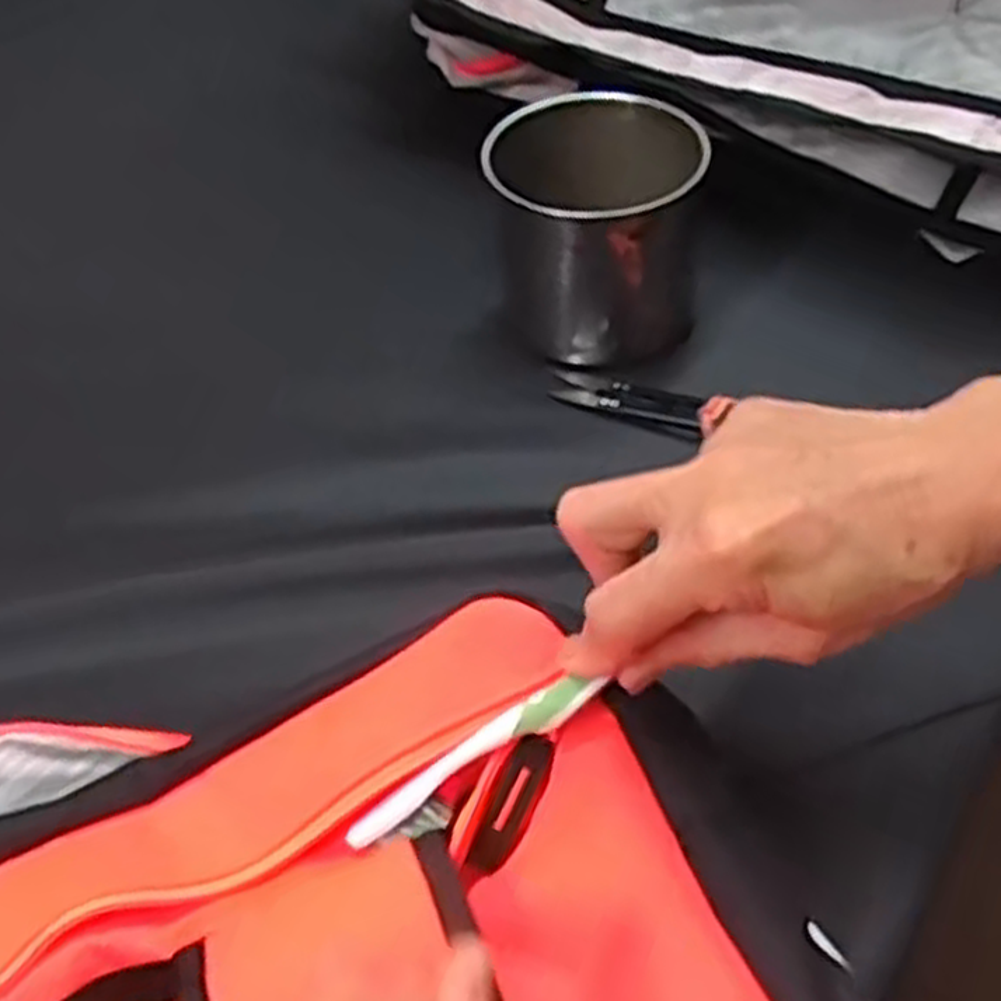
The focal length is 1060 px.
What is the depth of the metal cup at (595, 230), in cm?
52.8
